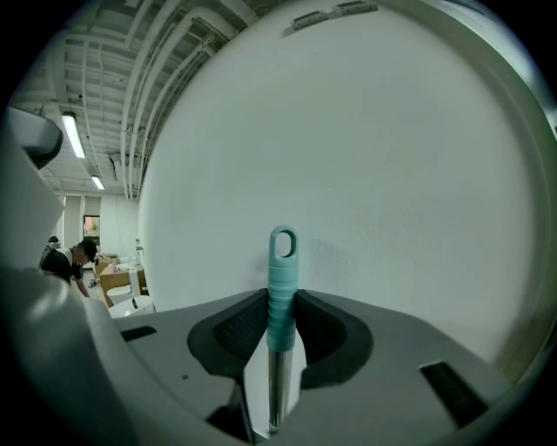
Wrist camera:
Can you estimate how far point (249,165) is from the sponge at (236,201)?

Not in frame

